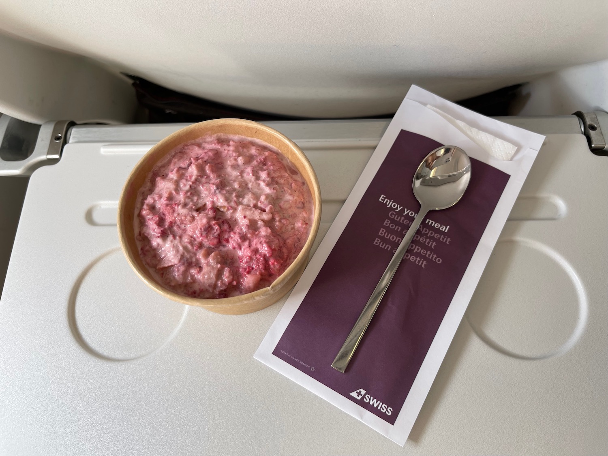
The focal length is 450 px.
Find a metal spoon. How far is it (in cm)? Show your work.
Position in the image: (430, 195)
Endpoints: (337, 368), (459, 148)
Apparent size = √((459 - 337)² + (368 - 148)²) = 252 px
True size ≈ 16.7 cm
Distance = focal length · true size / apparent size = 450 · 16.7 / 252 = 29.8 cm
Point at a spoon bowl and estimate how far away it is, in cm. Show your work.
Position in the image: (442, 178)
Endpoints: (423, 207), (460, 148)
Apparent size = √((460 - 423)² + (207 - 148)²) = 70 px
True size ≈ 4.6 cm
Distance = focal length · true size / apparent size = 450 · 4.6 / 70 = 29.6 cm
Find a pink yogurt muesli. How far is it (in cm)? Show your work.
Position in the image: (222, 216)
Endpoints: (140, 249), (306, 185)
Apparent size = √((306 - 140)² + (249 - 185)²) = 178 px
True size ≈ 10.1 cm
Distance = focal length · true size / apparent size = 450 · 10.1 / 178 = 25.5 cm
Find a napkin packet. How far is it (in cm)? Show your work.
Position in the image: (415, 280)
Endpoints: (330, 402), (478, 115)
Apparent size = √((478 - 330)² + (402 - 115)²) = 323 px
True size ≈ 20.4 cm
Distance = focal length · true size / apparent size = 450 · 20.4 / 323 = 28.4 cm
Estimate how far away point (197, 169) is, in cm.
26.0
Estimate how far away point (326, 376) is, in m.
0.26
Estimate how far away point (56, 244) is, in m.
0.30
